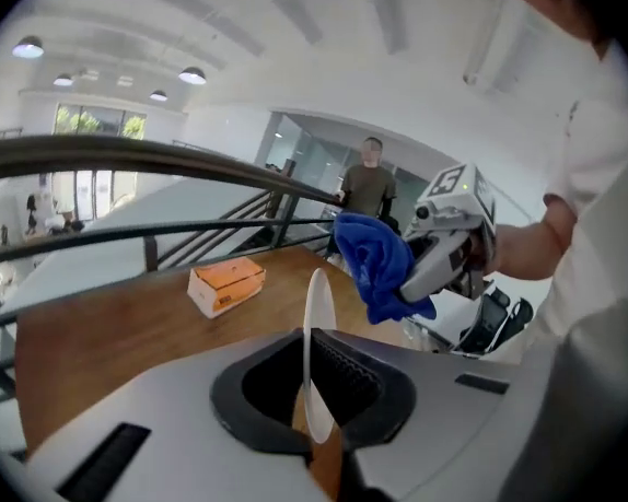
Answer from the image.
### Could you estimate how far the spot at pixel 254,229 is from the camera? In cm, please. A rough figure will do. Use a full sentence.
The distance from the camera to the spot at pixel 254,229 is 274 cm.

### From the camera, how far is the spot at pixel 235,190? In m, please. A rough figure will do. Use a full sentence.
The z-distance from the camera to the spot at pixel 235,190 is 2.11 m.

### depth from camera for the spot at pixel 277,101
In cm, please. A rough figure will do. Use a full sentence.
The depth of the spot at pixel 277,101 is 245 cm.

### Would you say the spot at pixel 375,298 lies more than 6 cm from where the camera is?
Yes.

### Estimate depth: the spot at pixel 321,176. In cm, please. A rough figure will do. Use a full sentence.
From where the picture was taken, the spot at pixel 321,176 is about 439 cm away.

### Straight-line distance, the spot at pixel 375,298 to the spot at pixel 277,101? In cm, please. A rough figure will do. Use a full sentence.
Between the spot at pixel 375,298 and the spot at pixel 277,101, the distance is 377 cm.

